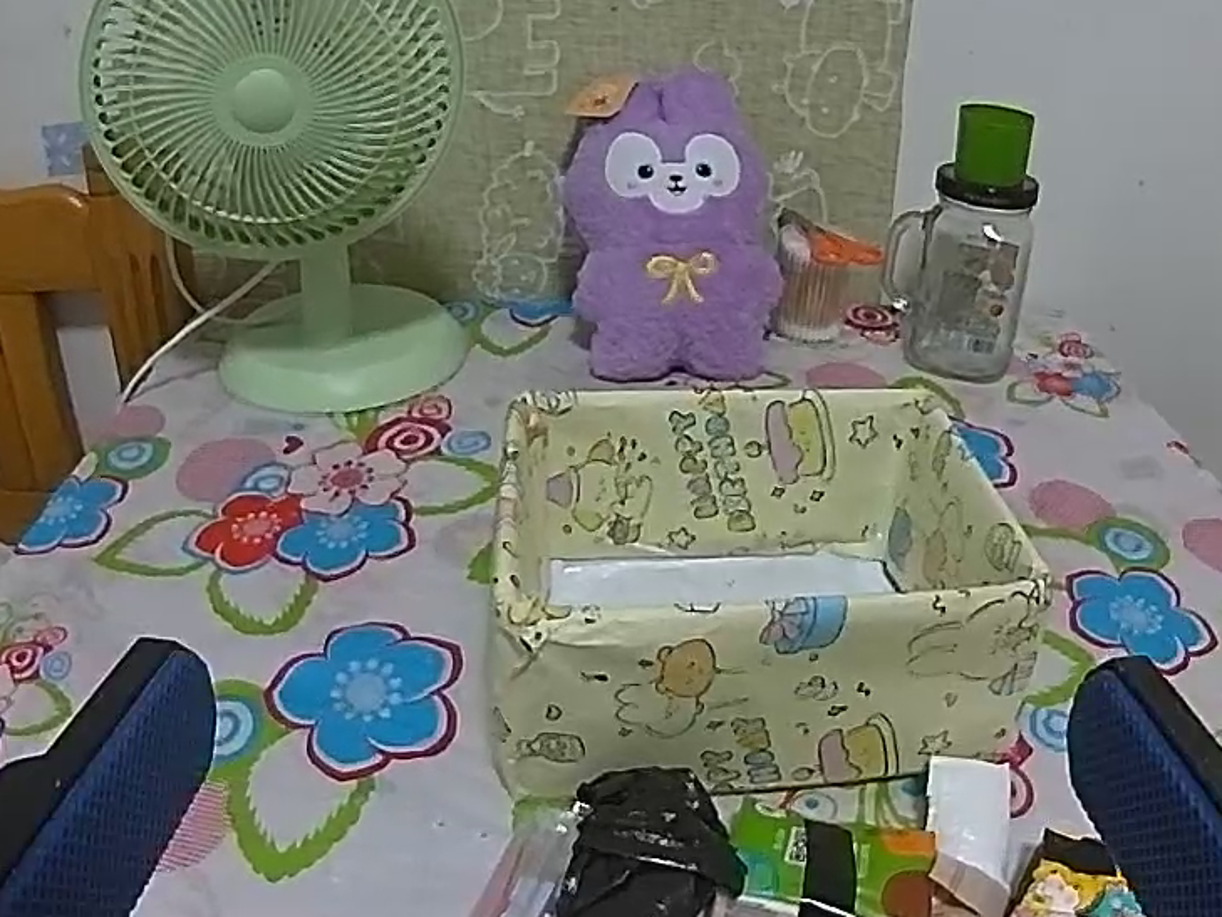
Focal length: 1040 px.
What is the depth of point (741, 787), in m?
0.364
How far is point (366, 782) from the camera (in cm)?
36.9
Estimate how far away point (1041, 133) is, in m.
0.775
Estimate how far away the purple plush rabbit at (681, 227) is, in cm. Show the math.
Real span ≈ 12.3 cm
Endpoints: (583, 237), (764, 220)
Span in the image = √((764 - 583)² + (237 - 220)²) = 182 px
Depth = focal length · real span / span in the image = 1040 · 12.3 / 182 = 70.3 cm
